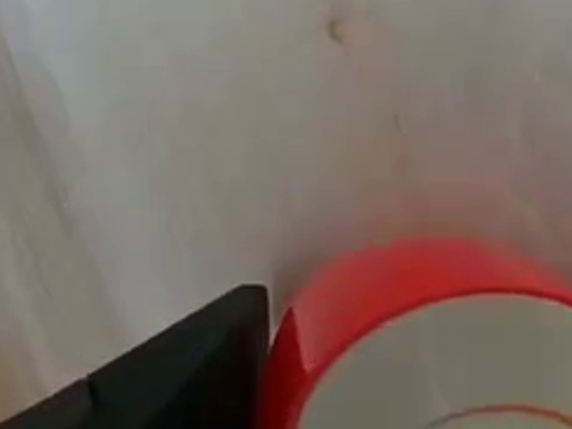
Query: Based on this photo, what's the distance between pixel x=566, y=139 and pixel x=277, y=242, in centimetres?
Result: 4.2
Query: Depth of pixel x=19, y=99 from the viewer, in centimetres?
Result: 11.1
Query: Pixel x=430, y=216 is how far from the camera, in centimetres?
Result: 10.4
